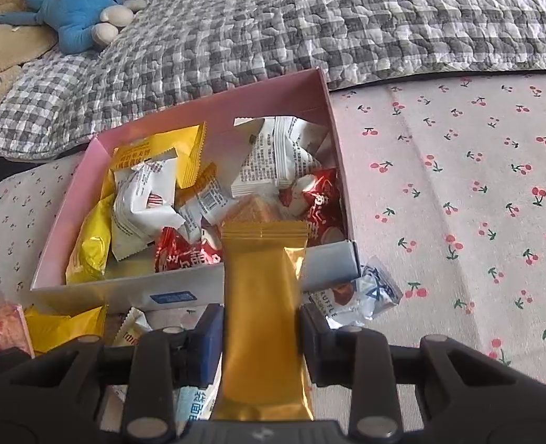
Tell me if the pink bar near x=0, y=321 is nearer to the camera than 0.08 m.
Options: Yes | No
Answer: No
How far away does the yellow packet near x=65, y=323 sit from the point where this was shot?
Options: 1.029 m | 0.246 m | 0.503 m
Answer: 0.246 m
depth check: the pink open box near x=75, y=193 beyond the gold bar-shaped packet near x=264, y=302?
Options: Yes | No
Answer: Yes
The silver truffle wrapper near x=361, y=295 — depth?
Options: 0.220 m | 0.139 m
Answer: 0.220 m
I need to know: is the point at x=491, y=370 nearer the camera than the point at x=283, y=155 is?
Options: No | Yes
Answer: Yes
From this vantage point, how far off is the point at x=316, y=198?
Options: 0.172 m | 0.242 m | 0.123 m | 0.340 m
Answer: 0.242 m
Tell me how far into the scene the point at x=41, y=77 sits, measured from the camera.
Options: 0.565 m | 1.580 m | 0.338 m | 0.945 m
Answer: 0.565 m
